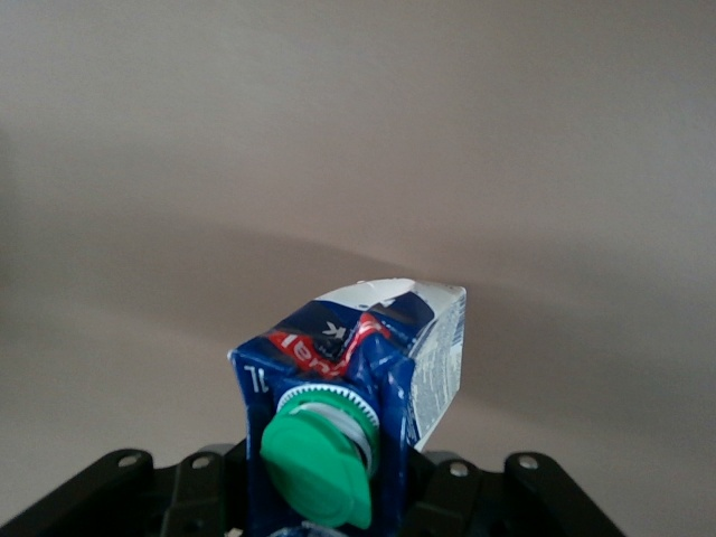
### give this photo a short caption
carton held in a gripper

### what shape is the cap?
the cap is round.

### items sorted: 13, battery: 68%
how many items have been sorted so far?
13 items have been sorted so far.

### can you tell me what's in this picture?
a black gripper is holding a drink carton with a screw cap in front of a plain, pale surface.

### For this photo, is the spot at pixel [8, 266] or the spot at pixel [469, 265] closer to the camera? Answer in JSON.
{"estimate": "spot at pixel [469, 265]"}

